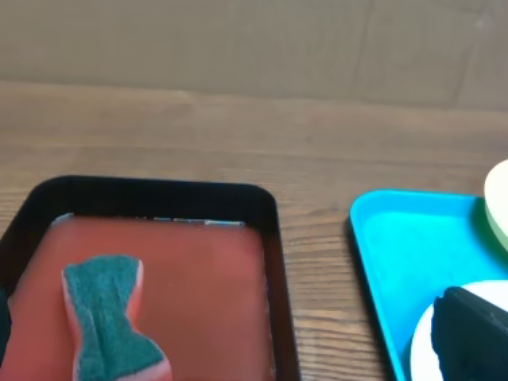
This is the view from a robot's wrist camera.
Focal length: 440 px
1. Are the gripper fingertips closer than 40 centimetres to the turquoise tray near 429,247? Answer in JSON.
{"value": true}
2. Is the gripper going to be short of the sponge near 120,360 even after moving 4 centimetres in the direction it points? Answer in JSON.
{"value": true}
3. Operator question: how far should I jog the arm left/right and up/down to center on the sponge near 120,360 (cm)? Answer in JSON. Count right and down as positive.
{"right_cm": -5.3, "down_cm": 12.8}
